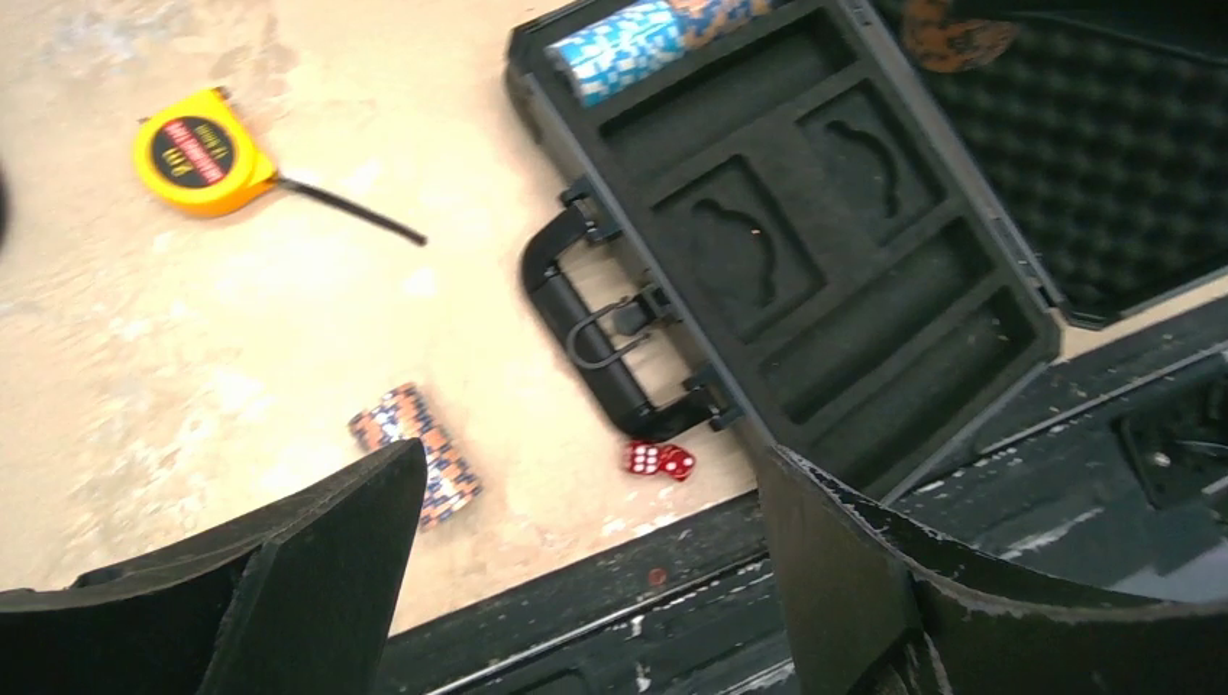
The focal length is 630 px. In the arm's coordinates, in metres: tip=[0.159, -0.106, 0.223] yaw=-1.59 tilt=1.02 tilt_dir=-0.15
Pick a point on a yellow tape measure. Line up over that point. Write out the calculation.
Yellow tape measure: at (206, 170)
Where the gripper would land: (530, 455)
Offset right in the image ~ -0.174 m
Offset up in the image ~ 0.146 m
Image right, in the arm's axes = (cos(yaw), sin(yaw)) = (cos(-1.59), sin(-1.59)) = (-0.019, -1.000)
Image up, in the arm's axes = (-sin(yaw), cos(yaw)) = (1.000, -0.019)
Move = offset right * image right + offset up * image up = -0.174 * (-0.019, -1.000) + 0.146 * (1.000, -0.019) = (0.149, 0.171) m
Target = tip + move = (0.159, -0.106) + (0.149, 0.171) = (0.308, 0.065) m
Length of the move = sqrt(0.149**2 + 0.171**2) = 0.227 m
Lined up before moving (within 0.02 m)? 0.227 >= 0.02, so no
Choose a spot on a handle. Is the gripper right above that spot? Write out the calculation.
Handle: at (650, 423)
Where the gripper would land: (530, 455)
Offset right in the image ~ 0.066 m
Offset up in the image ~ 0.018 m
Image right, in the arm's axes = (cos(yaw), sin(yaw)) = (cos(-1.59), sin(-1.59)) = (-0.019, -1.000)
Image up, in the arm's axes = (-sin(yaw), cos(yaw)) = (1.000, -0.019)
Move = offset right * image right + offset up * image up = 0.066 * (-0.019, -1.000) + 0.018 * (1.000, -0.019) = (0.017, -0.066) m
Target = tip + move = (0.159, -0.106) + (0.017, -0.066) = (0.176, -0.172) m
Length of the move = sqrt(0.017**2 + (-0.066)**2) = 0.068 m
Lined up (within 0.02 m)? 0.068 >= 0.02, so no
